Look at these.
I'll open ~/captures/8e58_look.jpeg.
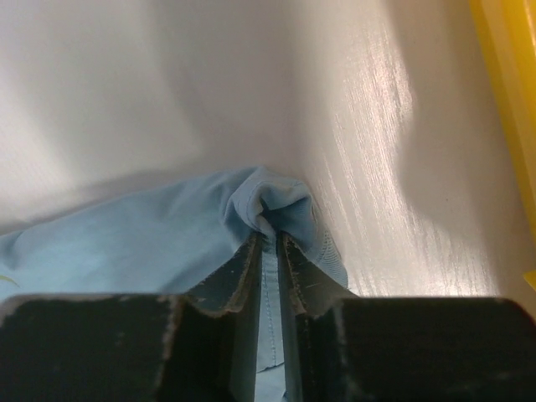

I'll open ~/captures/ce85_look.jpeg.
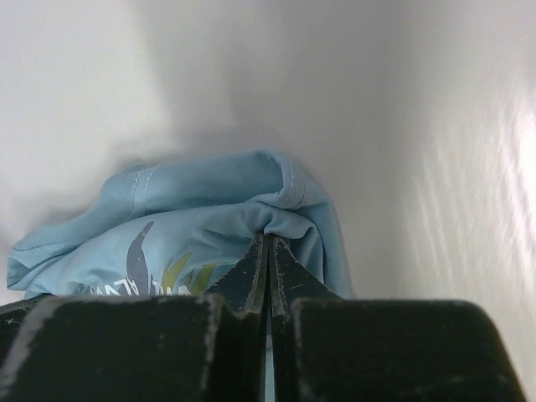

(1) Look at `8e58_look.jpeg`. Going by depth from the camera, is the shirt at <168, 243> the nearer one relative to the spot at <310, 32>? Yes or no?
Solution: No.
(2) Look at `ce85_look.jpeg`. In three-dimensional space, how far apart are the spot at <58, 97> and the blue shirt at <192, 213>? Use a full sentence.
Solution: The direct distance between the spot at <58, 97> and the blue shirt at <192, 213> works out to 5 in.
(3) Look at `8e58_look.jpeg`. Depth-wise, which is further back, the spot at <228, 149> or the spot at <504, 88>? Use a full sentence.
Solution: Seen from the camera, of the spot at <228, 149> and the spot at <504, 88> the further one is the spot at <228, 149>.
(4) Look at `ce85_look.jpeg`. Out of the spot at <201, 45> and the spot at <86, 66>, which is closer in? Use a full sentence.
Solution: In the depth comparison of the spot at <201, 45> and the spot at <86, 66>, the closer one is the spot at <201, 45>.
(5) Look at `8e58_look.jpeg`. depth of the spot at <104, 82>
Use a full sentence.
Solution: The depth at the spot at <104, 82> is 6 in.
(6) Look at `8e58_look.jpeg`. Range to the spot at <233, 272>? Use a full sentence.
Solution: Along the camera's viewing axis, the spot at <233, 272> is 4 in out.
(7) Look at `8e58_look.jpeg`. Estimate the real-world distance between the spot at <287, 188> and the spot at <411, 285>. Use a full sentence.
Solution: In the real scene, the spot at <287, 188> and the spot at <411, 285> are separated by 3 in, point to point.
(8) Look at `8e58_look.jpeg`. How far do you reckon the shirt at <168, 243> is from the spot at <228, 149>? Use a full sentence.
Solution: In the real scene, the shirt at <168, 243> and the spot at <228, 149> are separated by 2 in, point to point.
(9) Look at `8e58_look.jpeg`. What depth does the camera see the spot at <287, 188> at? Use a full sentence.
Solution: In camera coordinates, the spot at <287, 188> has a depth of 5 in.
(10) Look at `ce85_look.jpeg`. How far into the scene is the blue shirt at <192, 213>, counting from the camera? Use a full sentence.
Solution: The estimated depth of the blue shirt at <192, 213> from the camera is 6 in.
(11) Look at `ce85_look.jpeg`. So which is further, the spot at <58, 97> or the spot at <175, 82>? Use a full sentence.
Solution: For the spot at <58, 97> versus the spot at <175, 82>, the deeper object is the spot at <58, 97>.
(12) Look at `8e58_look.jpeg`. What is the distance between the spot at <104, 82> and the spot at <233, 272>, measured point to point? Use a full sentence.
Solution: The estimated distance from the spot at <233, 272> to the spot at <104, 82> is 5 in.
